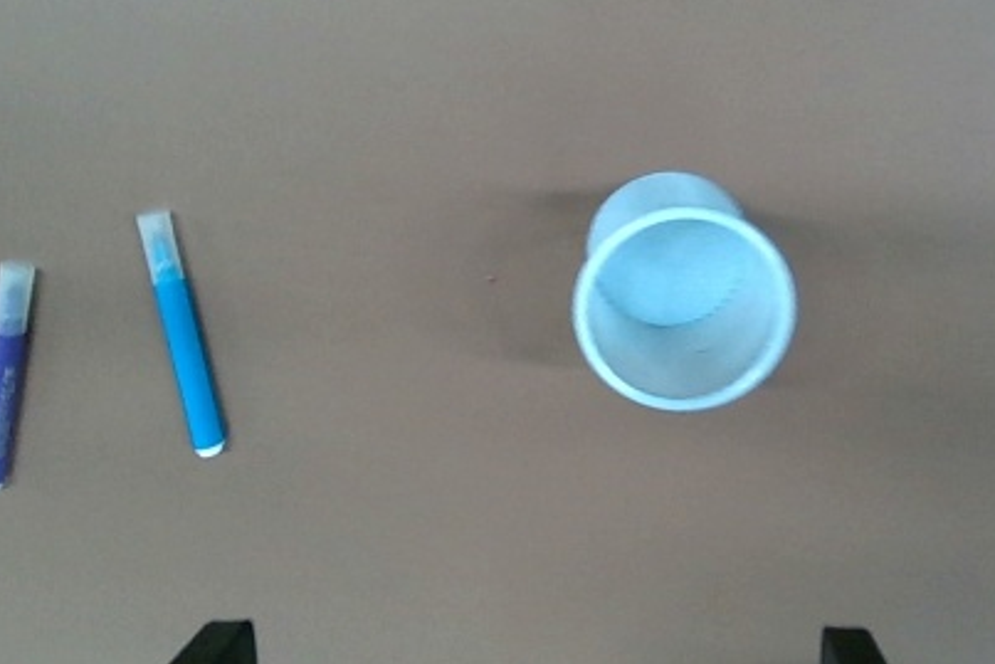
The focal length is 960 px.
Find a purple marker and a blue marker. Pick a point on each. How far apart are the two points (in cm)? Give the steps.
Purple marker: at (18, 275), depth ≈ 48.0 cm
Blue marker: at (188, 359), depth ≈ 49.2 cm
Gap in the image plane ≈ 9.3 cm
Depth gap = 49.2 - 48.0 = 1.2 cm
Straight-line distance = √(gap in the image plane² + depth gap²) = √(9.3² + 1.2²) = 9.4 cm
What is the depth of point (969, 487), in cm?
53.5
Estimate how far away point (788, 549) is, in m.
0.545
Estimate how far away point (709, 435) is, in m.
0.522
